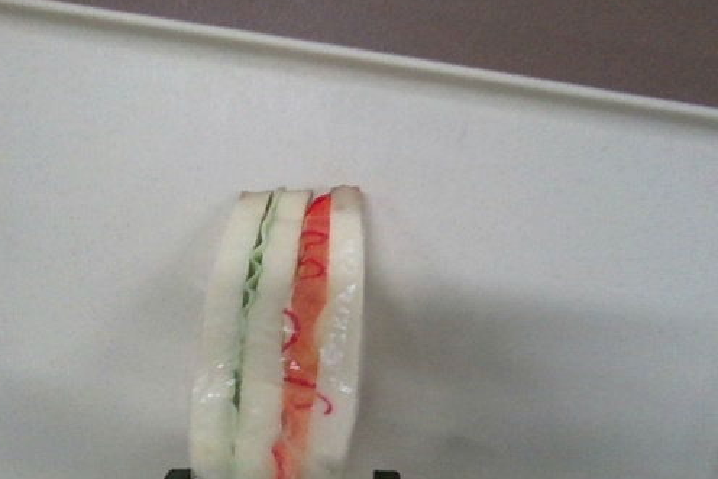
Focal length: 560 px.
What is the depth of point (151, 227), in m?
0.216
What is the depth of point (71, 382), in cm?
23.2
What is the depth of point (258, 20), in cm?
19.9
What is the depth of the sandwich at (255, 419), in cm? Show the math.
Physical span ≈ 4.4 cm
Edges: (189, 416), (354, 425)
Span in the image = √((354 - 189)² + (425 - 416)²) = 165 px
Depth = focal length × physical span / span in the image = 560 × 4.4 / 165 = 14.9 cm
